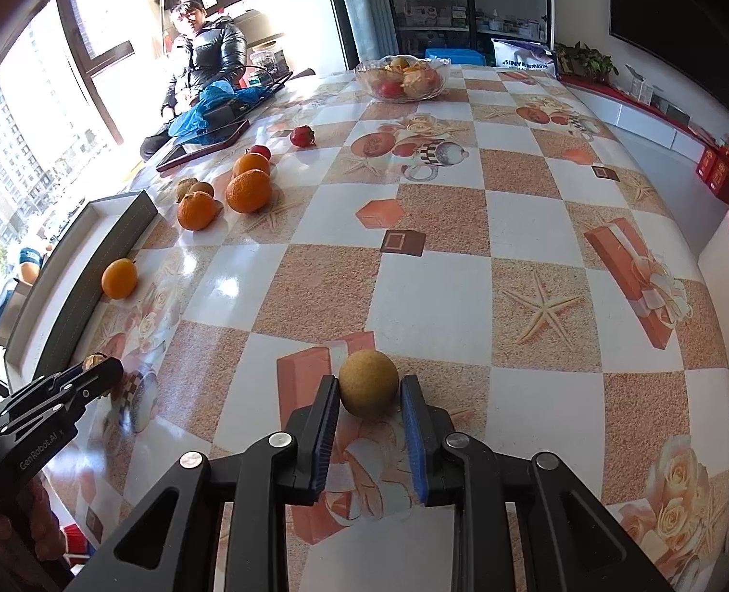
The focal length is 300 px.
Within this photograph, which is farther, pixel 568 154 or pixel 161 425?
pixel 568 154

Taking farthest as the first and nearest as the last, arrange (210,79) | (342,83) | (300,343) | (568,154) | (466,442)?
(210,79)
(342,83)
(568,154)
(300,343)
(466,442)

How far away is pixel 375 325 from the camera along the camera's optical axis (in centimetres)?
14.7

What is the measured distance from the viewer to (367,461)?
0.111 meters

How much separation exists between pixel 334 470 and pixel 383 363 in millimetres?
52

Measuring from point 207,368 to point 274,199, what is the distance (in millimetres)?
143

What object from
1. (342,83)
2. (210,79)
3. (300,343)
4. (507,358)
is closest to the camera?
(507,358)

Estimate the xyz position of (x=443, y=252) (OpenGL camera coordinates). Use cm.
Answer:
(4.5, 2.5, -16.5)

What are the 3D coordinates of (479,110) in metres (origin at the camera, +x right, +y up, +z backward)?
(0.131, 0.216, -0.276)

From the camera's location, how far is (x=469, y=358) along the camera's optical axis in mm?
128

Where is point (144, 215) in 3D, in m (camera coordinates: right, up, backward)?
(-0.245, 0.092, -0.255)

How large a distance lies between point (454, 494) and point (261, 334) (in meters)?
0.127

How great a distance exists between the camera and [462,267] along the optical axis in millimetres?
157

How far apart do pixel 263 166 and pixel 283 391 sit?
0.188 m

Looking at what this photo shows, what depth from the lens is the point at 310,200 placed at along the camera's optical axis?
0.214 meters

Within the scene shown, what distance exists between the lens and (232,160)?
295 millimetres

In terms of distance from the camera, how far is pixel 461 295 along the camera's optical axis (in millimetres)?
147

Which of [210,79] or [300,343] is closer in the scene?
[300,343]

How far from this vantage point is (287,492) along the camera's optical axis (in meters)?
0.060

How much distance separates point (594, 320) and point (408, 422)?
115 millimetres

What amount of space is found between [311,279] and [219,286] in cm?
6.7

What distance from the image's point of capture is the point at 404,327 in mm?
143

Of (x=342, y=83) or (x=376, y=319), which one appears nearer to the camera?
(x=376, y=319)
